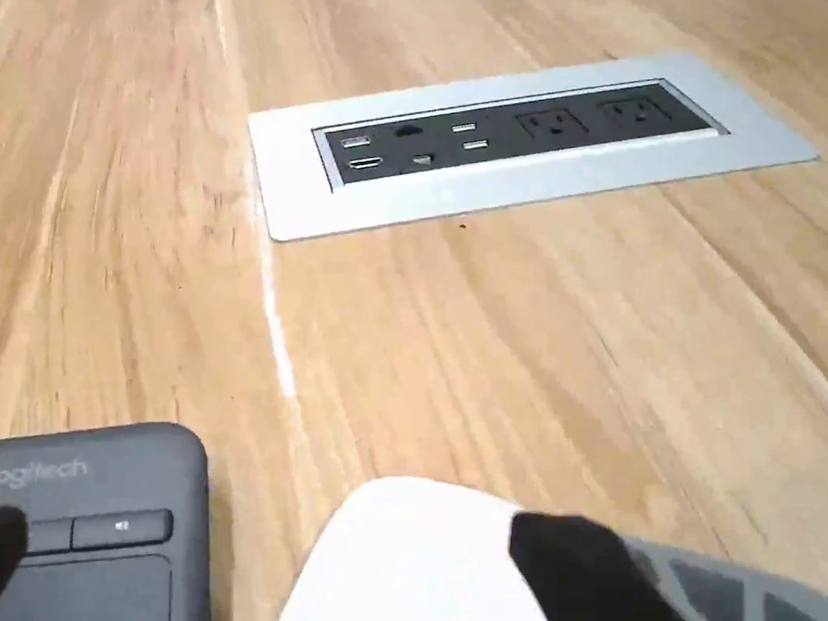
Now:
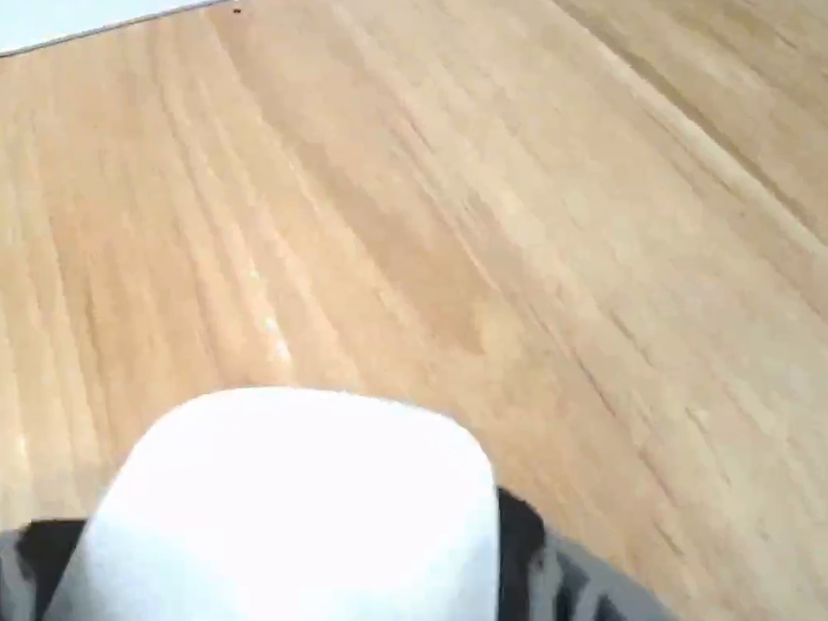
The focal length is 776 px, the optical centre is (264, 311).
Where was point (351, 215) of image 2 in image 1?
[558, 410]
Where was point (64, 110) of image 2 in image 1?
[337, 298]
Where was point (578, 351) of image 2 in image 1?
[717, 528]
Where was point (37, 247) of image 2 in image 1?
[329, 406]
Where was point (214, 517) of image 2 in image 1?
[487, 611]
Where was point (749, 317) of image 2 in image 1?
out of view
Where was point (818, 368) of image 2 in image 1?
out of view
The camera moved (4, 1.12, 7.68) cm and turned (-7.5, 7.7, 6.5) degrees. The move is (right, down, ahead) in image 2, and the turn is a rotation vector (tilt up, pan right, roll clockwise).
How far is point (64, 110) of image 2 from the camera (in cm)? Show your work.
Match in image 1: (337, 298)
Lens distortion: small
Corrected for the turn = (337, 298) rotated by (7.5, -7.7, -6.5) degrees = (225, 194)
Disparity in x = 225 − 64 = 161 px
Pixels from centre = 225 − 264 = -39 px
Depth = (focal length × move right − pixels from centre × move ahead) ÷ disparity = (776 × 4 − (-39) × 7.68) ÷ 161 = (3104 − (-299.52)) ÷ 161 = 3403.52 ÷ 161 = 21.1 cm
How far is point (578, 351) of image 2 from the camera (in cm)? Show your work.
Match in image 1: (717, 528)
Lens distortion: too large to triangulate
Depth ≈ 13.8 cm
